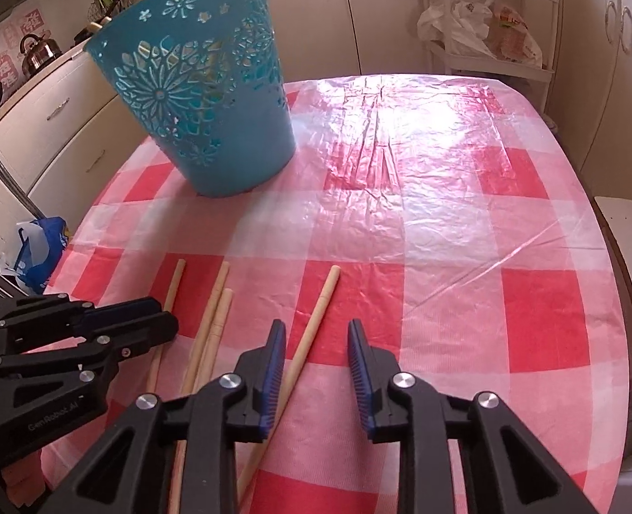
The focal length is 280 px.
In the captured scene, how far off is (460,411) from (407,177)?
0.151 m

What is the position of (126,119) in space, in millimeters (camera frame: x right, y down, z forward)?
(-956, -698, 1042)

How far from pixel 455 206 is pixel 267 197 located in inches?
5.04

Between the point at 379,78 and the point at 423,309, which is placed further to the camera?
the point at 379,78

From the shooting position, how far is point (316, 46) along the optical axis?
0.795m

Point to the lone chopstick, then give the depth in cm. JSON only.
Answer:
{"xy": [311, 325], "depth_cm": 13.3}

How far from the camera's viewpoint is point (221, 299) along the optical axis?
155 mm

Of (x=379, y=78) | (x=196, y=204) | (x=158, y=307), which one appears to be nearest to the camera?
(x=158, y=307)

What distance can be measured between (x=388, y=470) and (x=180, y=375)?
117mm

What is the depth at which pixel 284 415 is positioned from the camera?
11.3 cm

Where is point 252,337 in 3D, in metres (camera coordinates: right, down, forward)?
(-0.033, 0.042, 0.139)

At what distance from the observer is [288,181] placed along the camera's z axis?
0.200 meters

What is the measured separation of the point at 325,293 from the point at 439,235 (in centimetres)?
7.2

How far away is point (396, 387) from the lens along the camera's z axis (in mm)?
70

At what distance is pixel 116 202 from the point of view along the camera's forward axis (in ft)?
0.816

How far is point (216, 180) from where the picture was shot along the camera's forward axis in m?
0.192

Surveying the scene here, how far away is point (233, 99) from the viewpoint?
14.4cm

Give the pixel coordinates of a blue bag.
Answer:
[38, 246]

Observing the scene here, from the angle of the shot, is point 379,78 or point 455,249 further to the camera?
point 379,78
